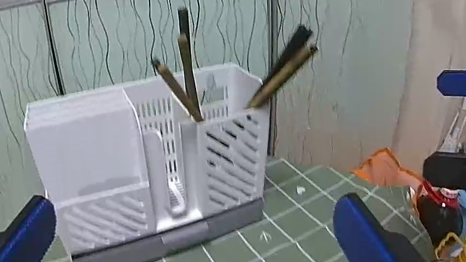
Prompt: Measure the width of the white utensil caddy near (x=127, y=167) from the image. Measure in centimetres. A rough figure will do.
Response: 17 centimetres.

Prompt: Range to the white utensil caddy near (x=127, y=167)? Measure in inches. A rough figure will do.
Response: 13 inches.

